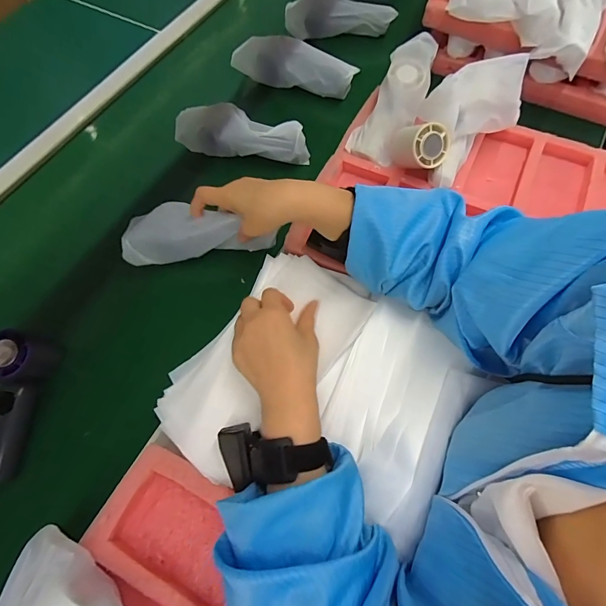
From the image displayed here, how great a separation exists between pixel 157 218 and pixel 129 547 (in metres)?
0.35

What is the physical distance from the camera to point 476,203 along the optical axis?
0.48m

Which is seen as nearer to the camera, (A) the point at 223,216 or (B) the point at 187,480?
(B) the point at 187,480

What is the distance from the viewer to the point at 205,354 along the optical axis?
1.339 feet

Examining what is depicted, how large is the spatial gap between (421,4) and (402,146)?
0.62 m

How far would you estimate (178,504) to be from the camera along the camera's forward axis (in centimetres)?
35.4

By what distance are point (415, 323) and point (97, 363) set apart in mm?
390

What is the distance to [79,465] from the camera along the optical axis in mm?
382

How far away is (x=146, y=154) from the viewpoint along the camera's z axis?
1.46 m

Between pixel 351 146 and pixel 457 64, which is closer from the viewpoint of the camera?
pixel 351 146

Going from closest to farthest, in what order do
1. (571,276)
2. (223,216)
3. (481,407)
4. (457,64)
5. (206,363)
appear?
1. (571,276)
2. (481,407)
3. (206,363)
4. (223,216)
5. (457,64)

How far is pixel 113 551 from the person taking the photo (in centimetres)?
32.5

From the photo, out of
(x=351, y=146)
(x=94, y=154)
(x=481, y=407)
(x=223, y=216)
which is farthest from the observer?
(x=94, y=154)

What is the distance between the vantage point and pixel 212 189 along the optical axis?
0.41 m

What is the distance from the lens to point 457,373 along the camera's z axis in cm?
38.0

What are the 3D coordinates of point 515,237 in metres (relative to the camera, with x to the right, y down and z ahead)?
(0.183, -0.057, 0.313)

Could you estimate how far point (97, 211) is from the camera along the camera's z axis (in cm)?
150.6

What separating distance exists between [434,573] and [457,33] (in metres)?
0.69

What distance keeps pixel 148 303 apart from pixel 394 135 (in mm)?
409

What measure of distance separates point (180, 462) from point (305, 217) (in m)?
0.28

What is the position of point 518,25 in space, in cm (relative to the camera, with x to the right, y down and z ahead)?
(29.9, -38.6, 50.6)

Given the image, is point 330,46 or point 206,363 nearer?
point 206,363

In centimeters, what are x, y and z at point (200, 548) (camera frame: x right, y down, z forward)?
(-9.6, 23.0, 34.1)
